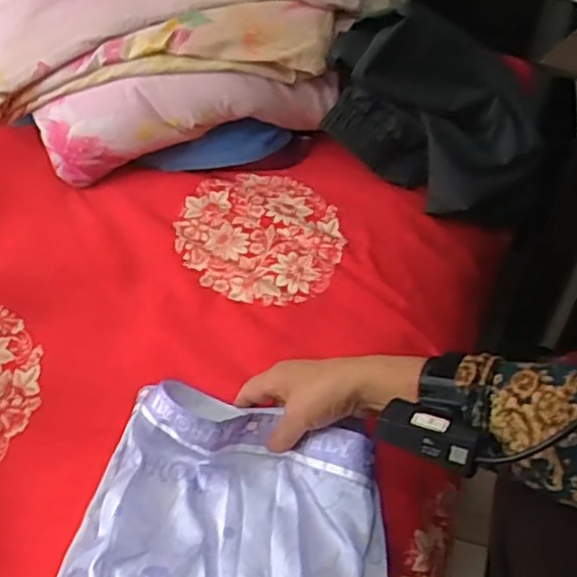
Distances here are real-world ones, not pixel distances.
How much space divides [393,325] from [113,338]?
11.39 inches

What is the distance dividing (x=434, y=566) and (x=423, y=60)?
557 millimetres

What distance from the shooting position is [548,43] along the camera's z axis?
2.936 ft

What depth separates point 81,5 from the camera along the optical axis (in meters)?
0.854

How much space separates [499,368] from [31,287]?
1.631 feet

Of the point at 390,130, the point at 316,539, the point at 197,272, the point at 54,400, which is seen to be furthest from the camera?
the point at 390,130

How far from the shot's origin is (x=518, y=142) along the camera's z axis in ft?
2.743

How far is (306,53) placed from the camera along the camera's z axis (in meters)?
0.832

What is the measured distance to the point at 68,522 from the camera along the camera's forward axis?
1.903ft

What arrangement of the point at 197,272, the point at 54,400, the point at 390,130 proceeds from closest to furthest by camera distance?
the point at 54,400 → the point at 197,272 → the point at 390,130

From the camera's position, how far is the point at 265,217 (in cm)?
83.3

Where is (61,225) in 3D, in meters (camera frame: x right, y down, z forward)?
(-0.266, -0.074, 0.800)

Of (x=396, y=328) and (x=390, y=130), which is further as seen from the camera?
(x=390, y=130)

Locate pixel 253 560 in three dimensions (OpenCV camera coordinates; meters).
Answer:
(-0.027, 0.211, 0.533)

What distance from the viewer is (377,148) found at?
2.832ft

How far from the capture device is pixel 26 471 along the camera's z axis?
0.611 meters

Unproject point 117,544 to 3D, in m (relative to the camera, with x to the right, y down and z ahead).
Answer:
(-0.136, 0.205, 0.546)

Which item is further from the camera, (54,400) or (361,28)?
(361,28)

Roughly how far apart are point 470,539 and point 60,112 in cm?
75.9

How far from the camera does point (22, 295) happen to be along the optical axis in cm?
73.5

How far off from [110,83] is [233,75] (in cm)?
15.1

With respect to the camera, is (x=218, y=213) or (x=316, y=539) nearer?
(x=316, y=539)

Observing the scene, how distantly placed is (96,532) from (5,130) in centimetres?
58.5
